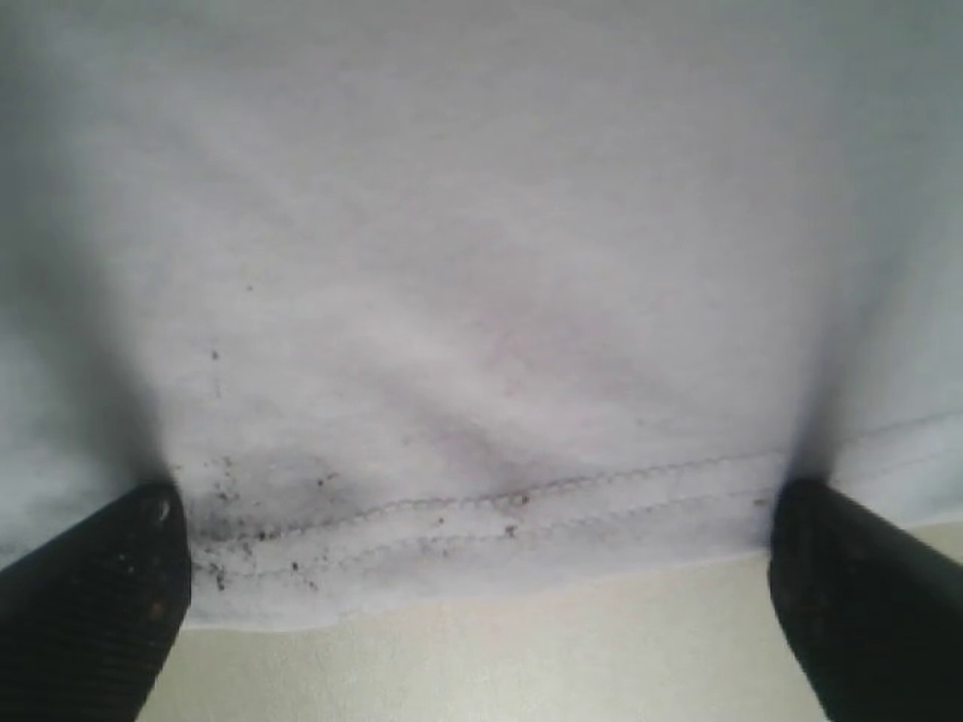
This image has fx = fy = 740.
Q: what correction lines the end effector up with the stitched hem @ column 497, row 519? horizontal and vertical
A: Move the gripper 0.1 centimetres right and 0.2 centimetres up.
